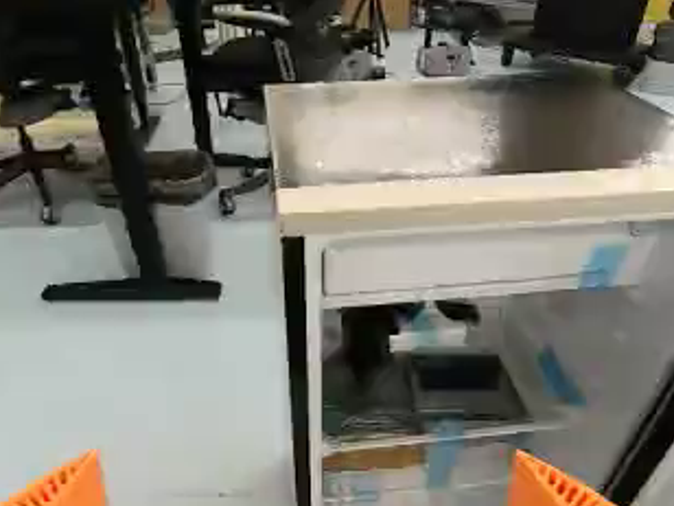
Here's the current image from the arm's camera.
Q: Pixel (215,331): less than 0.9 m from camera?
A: no
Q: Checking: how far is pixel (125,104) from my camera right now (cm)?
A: 126.5 cm
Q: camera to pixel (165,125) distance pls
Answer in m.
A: 3.028 m
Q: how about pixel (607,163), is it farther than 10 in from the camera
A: yes
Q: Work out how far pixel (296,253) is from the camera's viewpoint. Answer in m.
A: 0.452 m
